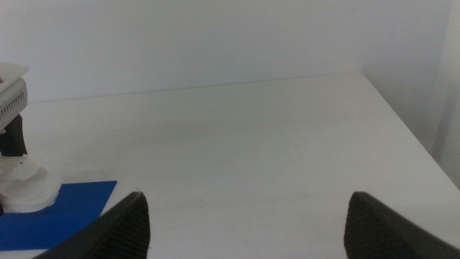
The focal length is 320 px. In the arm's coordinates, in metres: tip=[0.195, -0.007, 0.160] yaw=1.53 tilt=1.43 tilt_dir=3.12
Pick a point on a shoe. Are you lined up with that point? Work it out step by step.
Shoe: pixel (29, 191)
Spot straight below the gripper: below the picture
Gap right in the picture ≈ -0.229 m
Gap up in the picture ≈ 0.179 m
Picture right, in the arm's axes = (cos(yaw), sin(yaw)) = (cos(1.53), sin(1.53)) = (0.041, 0.999)
Picture up, in the arm's axes = (-sin(yaw), cos(yaw)) = (-0.999, 0.041)
Move = gap right × picture right + gap up × picture up = -0.229 × (0.041, 0.999) + 0.179 × (-0.999, 0.041) = (-0.188, -0.221) m
Goal = tip + move = (0.195, -0.007) + (-0.188, -0.221) = (0.007, -0.228) m
Distance to move = √((-0.188)² + (-0.221)²) = 0.290 m
Lined up (within 0.02 m)? 0.290 ≥ 0.02, so no
